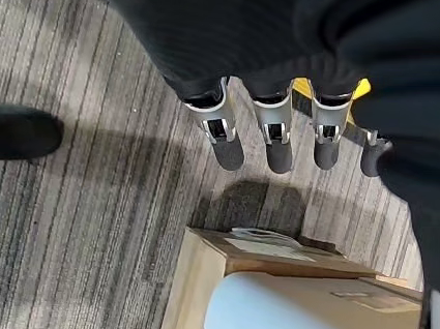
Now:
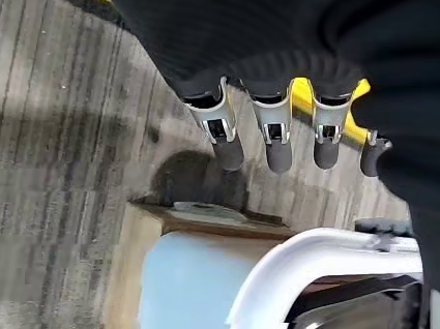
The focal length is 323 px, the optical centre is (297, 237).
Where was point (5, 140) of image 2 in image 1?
[75, 162]
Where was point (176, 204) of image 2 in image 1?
[234, 230]
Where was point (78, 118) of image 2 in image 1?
[146, 141]
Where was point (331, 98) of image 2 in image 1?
on the gripper
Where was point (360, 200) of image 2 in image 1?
hidden
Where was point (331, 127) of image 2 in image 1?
on the gripper
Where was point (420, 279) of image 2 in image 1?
out of view
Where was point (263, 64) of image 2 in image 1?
on the gripper
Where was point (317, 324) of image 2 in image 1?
out of view
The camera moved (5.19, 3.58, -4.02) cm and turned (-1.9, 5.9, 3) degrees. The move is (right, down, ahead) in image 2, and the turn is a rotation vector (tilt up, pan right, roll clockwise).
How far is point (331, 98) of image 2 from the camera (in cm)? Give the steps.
Match in image 1: it moves with the camera, so can't triangulate
Depth by eye: about 14.5 cm
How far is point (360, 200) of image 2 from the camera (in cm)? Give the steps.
Match in image 1: hidden, so can't triangulate
Depth by eye: about 104.5 cm
